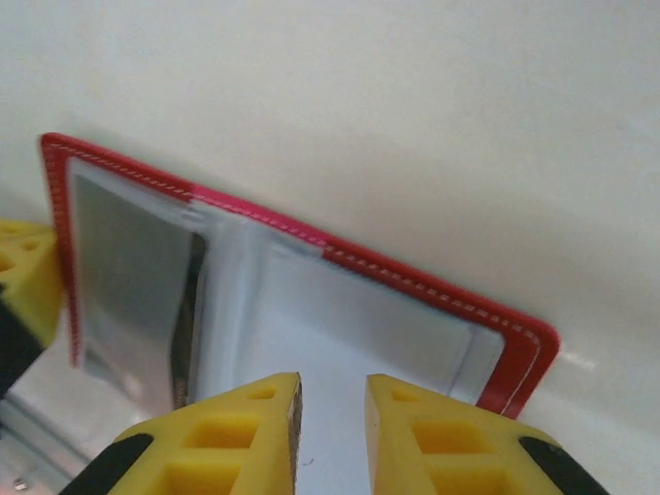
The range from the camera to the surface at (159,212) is 12.5 cm.
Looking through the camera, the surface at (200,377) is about 14.7 cm away.
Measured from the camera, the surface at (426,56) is 8.3 cm away.
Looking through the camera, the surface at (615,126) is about 7.4 cm away.
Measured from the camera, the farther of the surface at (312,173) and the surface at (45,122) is the surface at (45,122).
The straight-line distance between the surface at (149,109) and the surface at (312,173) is 5.5 cm.
